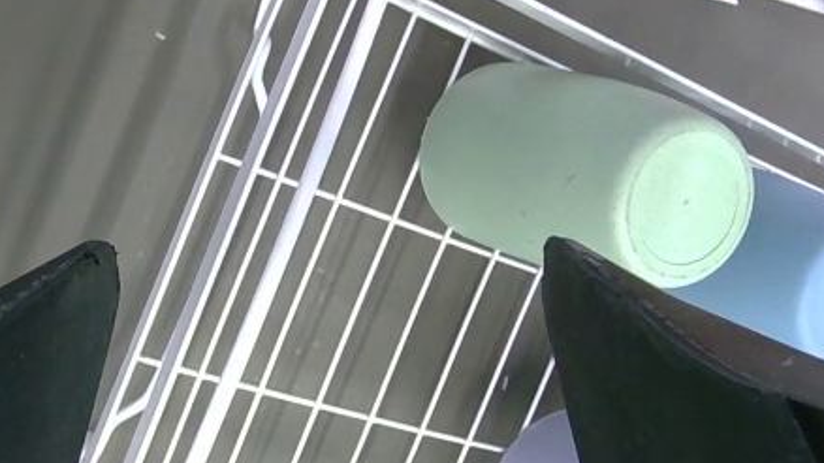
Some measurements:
**If a pointer moved straight across the picture from right to left, would it pass the light blue cup at (815, 279) before the green cup at (535, 153)? Return JSON.**
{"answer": "yes"}

**Would you agree or disagree with calling it a mistake to say the light blue cup at (815, 279) is right of the gripper from the camera's view? Return JSON.**
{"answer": "disagree"}

